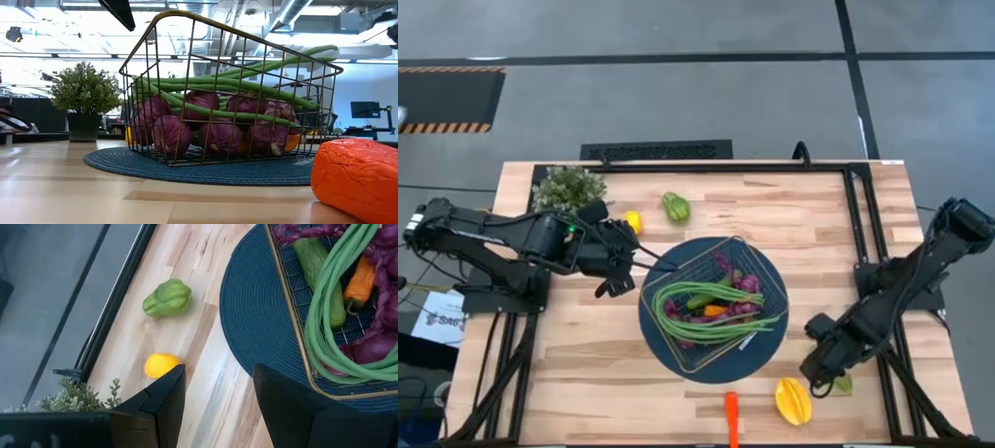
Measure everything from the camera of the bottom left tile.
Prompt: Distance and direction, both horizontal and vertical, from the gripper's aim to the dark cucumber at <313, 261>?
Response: Right: 162mm, then up: 61mm.

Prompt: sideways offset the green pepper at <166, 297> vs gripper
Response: Left: 73mm.

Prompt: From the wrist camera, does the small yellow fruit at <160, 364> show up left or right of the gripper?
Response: Left.

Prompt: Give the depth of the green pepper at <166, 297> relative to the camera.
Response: Roughly 360mm.

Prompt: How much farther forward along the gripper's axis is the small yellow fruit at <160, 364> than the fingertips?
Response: Roughly 214mm.

